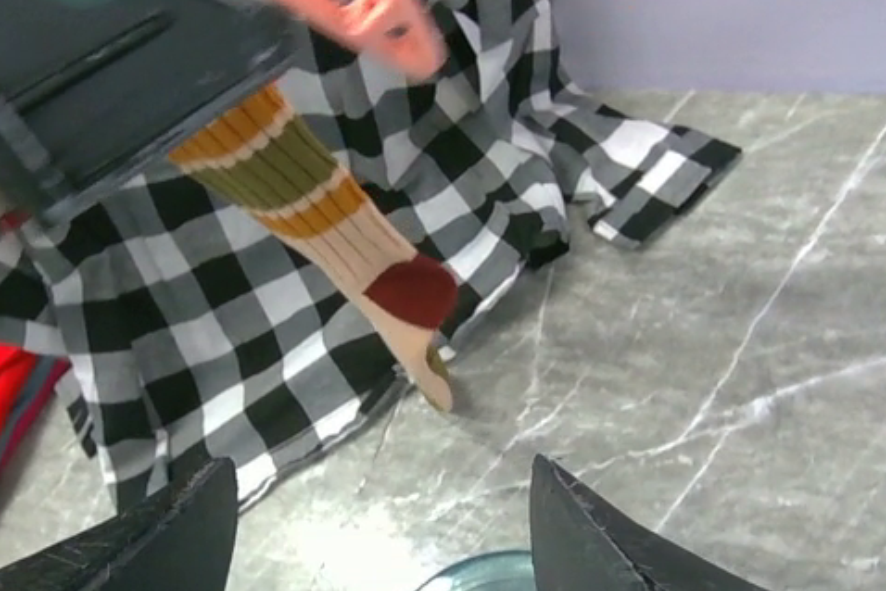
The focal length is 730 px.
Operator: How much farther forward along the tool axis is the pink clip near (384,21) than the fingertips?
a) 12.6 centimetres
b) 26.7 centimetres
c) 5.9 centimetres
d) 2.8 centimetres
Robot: a
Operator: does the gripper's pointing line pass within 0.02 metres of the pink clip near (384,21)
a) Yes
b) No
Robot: b
